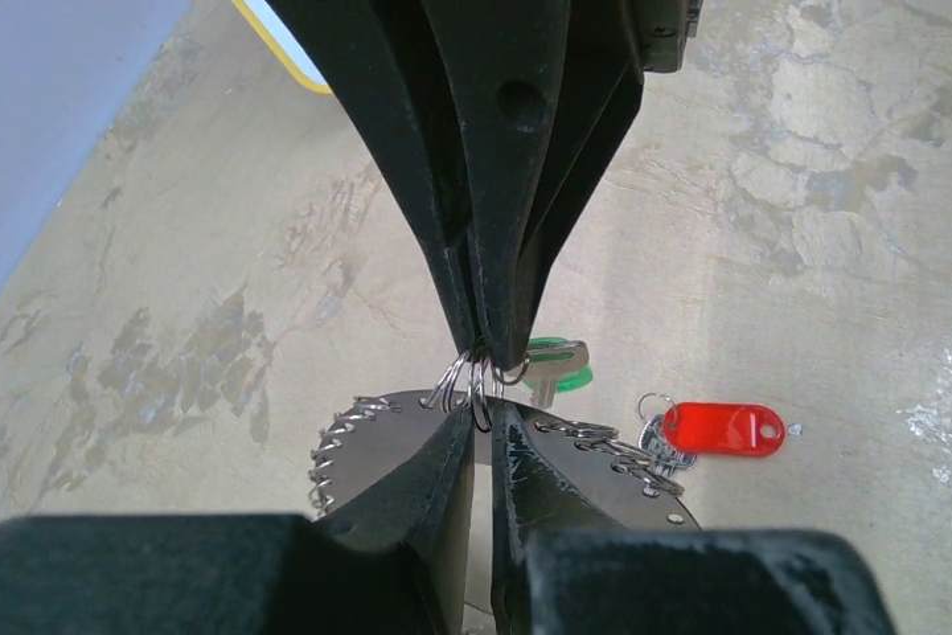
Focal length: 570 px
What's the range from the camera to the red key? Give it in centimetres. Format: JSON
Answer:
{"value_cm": 24.0}
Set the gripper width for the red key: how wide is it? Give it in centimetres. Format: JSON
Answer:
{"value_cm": 2.1}
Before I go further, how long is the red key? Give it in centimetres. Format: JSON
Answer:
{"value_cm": 4.9}
